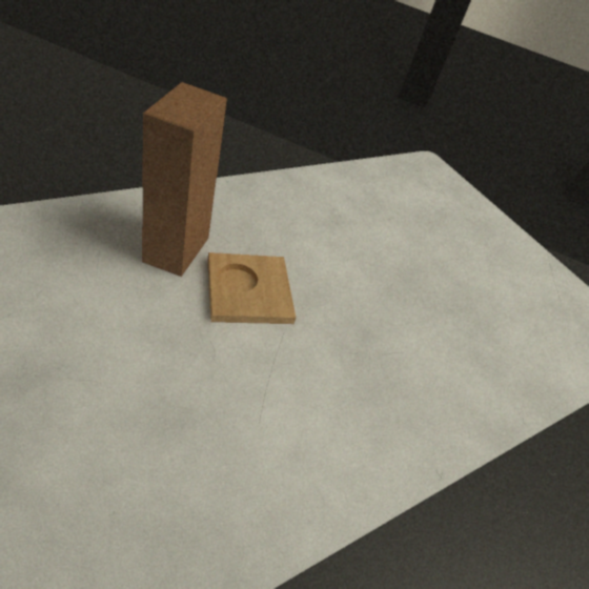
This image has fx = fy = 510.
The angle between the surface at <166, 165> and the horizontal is 90°.
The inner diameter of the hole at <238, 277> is 31 mm.
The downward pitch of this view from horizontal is 44°.
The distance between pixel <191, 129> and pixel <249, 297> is 128 mm.
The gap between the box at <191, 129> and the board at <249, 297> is 9 mm.
